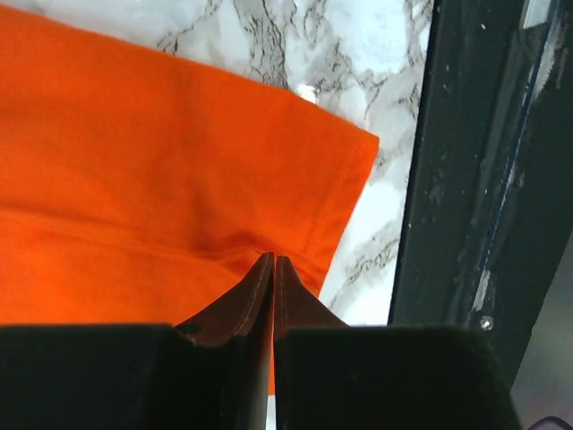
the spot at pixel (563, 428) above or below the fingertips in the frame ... below
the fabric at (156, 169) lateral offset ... left by 2.2 inches
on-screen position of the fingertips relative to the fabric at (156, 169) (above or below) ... below
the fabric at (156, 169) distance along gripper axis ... 1.7 inches
